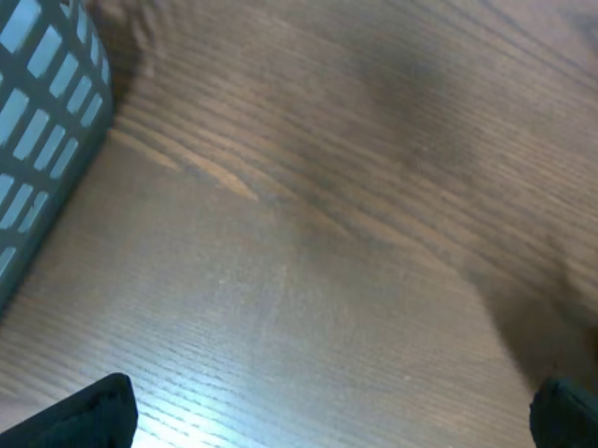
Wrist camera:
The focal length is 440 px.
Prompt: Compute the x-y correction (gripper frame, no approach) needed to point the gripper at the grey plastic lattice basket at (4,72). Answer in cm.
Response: left 14.0 and up 5.6

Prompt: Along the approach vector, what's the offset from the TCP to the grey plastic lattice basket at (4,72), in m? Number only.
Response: 0.130

